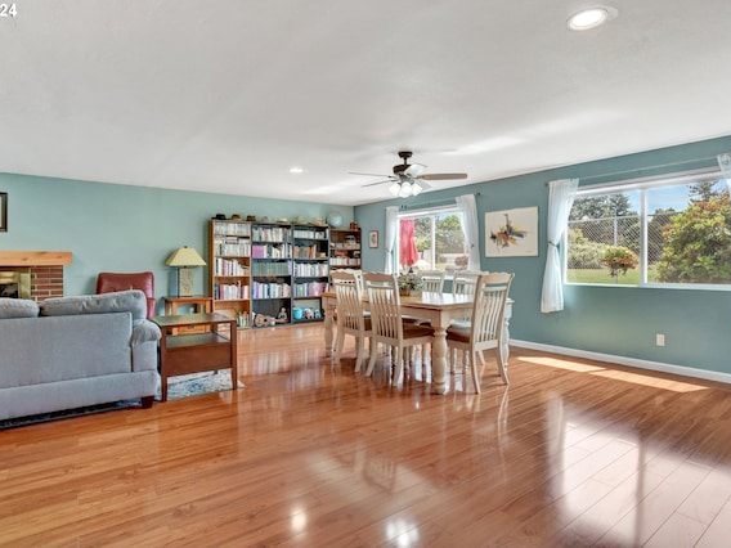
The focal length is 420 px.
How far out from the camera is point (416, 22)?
2018 millimetres

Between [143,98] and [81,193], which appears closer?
[143,98]

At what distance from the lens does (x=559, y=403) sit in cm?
320

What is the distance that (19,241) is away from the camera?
5460 millimetres

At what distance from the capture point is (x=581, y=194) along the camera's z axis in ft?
15.9

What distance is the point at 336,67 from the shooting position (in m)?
2.49

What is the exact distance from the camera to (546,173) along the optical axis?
512 cm

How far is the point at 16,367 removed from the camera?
2693 millimetres

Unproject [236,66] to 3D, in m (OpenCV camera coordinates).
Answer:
(-0.76, -1.23, 2.49)

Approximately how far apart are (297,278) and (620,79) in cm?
592

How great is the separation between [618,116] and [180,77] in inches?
126

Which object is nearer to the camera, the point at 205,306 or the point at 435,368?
the point at 435,368

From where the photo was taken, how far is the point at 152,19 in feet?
6.60

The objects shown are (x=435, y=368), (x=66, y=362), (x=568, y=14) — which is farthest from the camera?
(x=435, y=368)

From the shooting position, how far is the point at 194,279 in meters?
6.68

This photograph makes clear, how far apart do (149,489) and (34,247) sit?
505 centimetres

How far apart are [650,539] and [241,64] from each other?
9.93 feet

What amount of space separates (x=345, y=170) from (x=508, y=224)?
2249mm

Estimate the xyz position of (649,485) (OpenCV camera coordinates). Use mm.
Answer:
(1369, 1020, 2010)

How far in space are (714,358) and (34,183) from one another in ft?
26.1

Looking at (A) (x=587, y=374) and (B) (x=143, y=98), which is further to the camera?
(A) (x=587, y=374)

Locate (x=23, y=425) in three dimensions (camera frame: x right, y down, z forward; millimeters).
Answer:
(-2235, 990, 2783)

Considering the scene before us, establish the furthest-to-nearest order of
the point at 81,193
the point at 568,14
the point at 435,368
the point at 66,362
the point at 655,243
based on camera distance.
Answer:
the point at 81,193 > the point at 655,243 > the point at 435,368 > the point at 66,362 > the point at 568,14
